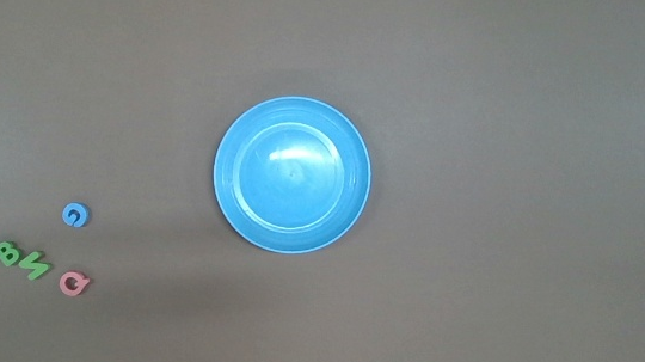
Prompt: From where this photo was taken, how far away is the blue plate?
Response: 600 mm

Prompt: The blue plate: how wide?
Response: 196 mm

